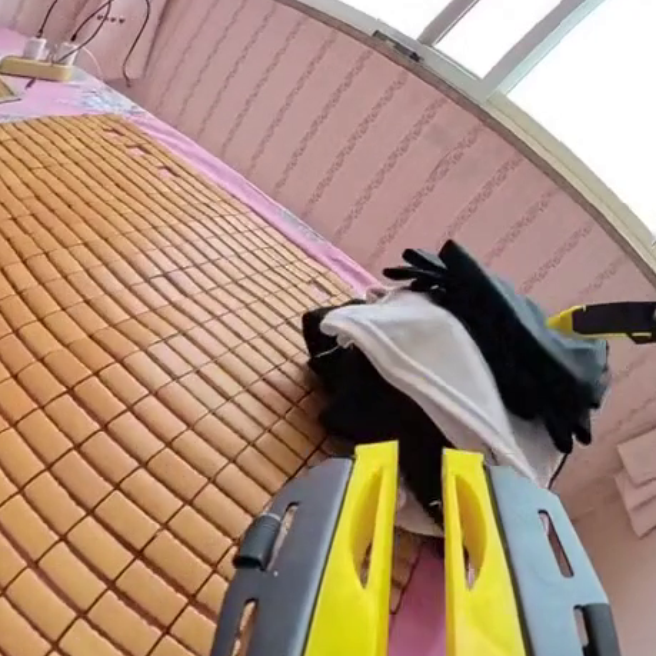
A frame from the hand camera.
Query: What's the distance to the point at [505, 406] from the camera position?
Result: 0.30 metres
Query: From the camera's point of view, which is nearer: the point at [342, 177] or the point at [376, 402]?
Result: The point at [376, 402]
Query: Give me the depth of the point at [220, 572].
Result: 0.20 metres
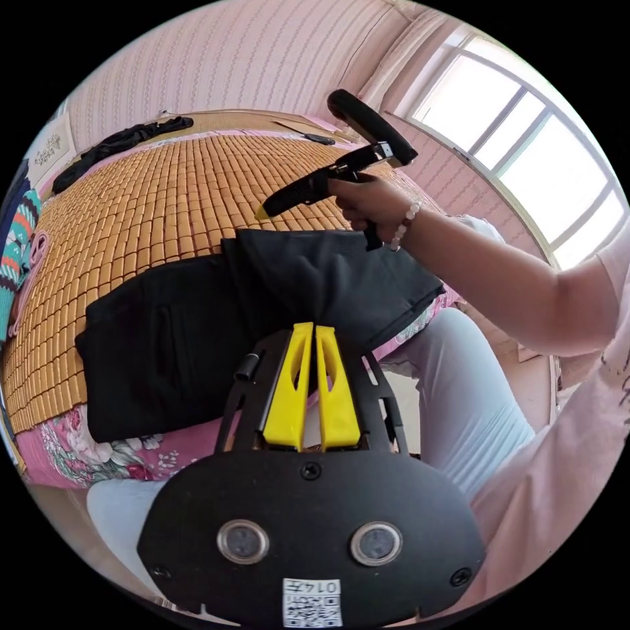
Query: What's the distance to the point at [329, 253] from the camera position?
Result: 0.31 metres
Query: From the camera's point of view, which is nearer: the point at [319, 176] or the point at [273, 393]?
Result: The point at [273, 393]
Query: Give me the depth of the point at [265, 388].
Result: 0.08 metres
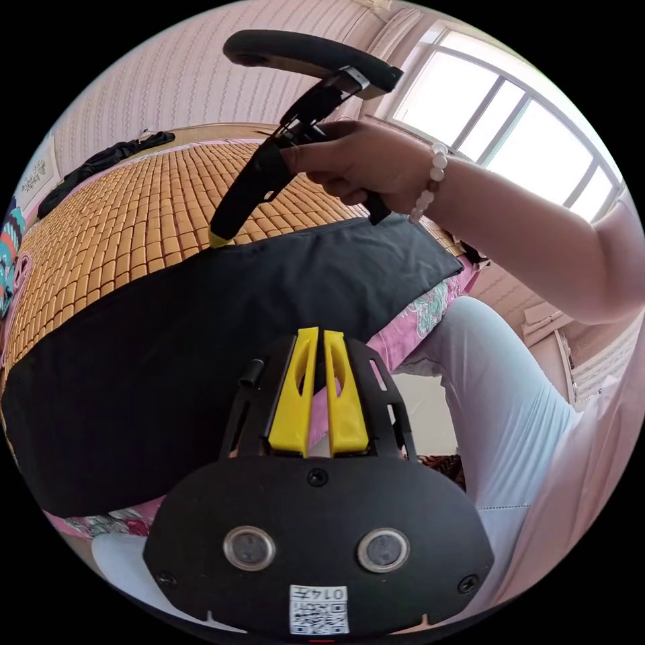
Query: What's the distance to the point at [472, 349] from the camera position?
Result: 0.26 metres
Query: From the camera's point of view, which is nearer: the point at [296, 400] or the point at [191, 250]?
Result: The point at [296, 400]
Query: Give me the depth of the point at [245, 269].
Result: 0.19 metres
